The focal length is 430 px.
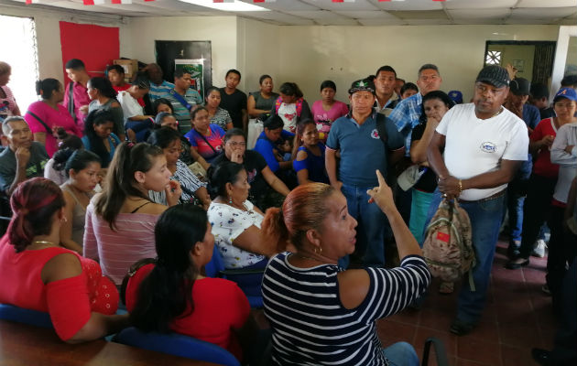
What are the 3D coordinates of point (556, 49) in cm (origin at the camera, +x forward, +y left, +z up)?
(587, -365, 182)

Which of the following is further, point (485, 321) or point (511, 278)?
point (511, 278)

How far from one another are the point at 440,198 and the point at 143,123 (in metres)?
3.25

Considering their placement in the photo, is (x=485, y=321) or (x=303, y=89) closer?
(x=485, y=321)

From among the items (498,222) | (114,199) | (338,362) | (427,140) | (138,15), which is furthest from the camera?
(138,15)

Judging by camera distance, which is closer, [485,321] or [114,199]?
[114,199]

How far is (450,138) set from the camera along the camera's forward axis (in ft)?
8.79

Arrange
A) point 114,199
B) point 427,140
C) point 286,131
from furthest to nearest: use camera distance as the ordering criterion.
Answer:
point 286,131, point 427,140, point 114,199

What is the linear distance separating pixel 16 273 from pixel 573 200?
8.16ft

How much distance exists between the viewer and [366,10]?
549 cm

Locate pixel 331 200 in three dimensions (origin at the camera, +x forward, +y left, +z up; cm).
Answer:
(146, -14, -6)

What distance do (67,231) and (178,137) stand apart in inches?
41.7

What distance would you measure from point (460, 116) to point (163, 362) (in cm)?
216

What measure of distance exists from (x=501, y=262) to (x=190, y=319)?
11.1ft

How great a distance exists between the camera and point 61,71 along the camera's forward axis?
20.5 ft

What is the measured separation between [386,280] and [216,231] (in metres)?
1.26

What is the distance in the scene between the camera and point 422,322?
9.79 feet

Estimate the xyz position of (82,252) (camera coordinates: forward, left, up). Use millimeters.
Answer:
(2525, 1206, -411)

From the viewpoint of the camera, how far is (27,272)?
4.94 ft

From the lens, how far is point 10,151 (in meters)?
3.43

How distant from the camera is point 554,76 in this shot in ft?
19.1

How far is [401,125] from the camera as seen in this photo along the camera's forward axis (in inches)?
135

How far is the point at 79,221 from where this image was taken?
2.71 metres
